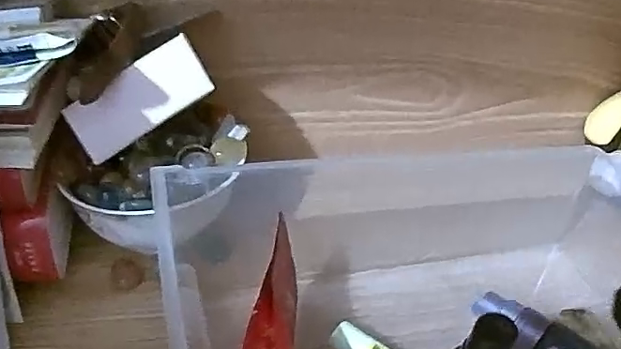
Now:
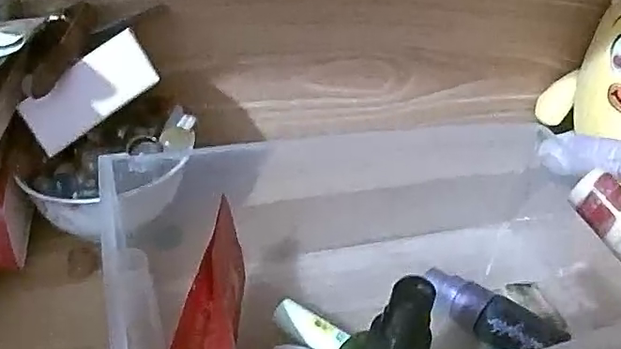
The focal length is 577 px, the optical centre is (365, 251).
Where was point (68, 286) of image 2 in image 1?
[111, 299]
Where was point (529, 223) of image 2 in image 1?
[579, 246]
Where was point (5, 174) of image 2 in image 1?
[47, 181]
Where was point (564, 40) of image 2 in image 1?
[617, 60]
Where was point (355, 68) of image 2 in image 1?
[408, 80]
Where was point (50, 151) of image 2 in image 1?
[96, 159]
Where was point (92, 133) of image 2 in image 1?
[140, 142]
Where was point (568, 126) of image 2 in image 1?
[617, 145]
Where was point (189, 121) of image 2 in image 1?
[241, 132]
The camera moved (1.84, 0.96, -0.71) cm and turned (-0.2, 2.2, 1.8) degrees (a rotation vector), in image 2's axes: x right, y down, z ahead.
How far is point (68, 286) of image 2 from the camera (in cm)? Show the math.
Same point in image 1: (111, 299)
Lens distortion: too large to triangulate
Depth ≈ 28.9 cm
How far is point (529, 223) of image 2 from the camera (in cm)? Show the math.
Same point in image 1: (579, 246)
Lens distortion: too large to triangulate
Depth ≈ 36.7 cm
